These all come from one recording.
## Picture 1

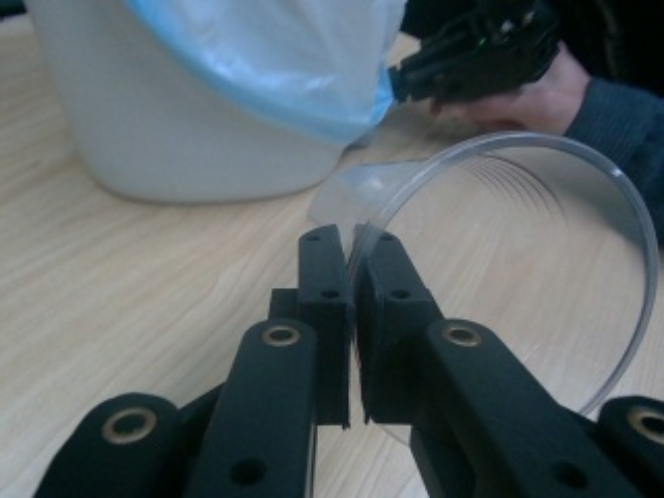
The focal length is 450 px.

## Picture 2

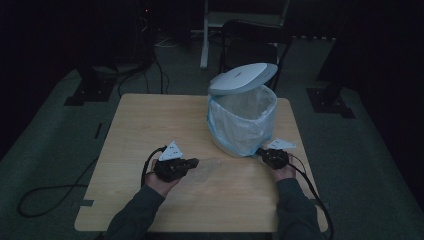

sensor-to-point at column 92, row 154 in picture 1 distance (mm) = 255
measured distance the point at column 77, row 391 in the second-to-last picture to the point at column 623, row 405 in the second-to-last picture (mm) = 211
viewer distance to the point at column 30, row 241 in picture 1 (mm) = 244
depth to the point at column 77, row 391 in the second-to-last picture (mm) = 198
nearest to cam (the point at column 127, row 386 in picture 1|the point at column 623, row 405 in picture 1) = point at column 623, row 405 in picture 1
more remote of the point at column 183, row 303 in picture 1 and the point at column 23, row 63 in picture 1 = point at column 23, row 63 in picture 1
